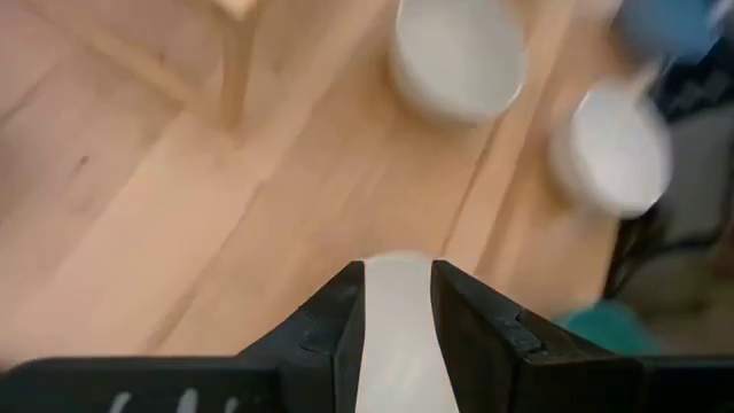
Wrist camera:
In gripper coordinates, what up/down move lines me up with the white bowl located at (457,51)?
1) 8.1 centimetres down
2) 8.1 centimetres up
2)

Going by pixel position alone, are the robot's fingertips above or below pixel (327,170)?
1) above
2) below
2)

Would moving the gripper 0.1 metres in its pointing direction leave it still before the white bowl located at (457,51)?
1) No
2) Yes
2)

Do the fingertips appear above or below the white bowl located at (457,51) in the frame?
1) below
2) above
1)

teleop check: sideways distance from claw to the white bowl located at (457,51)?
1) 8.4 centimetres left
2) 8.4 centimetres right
2)

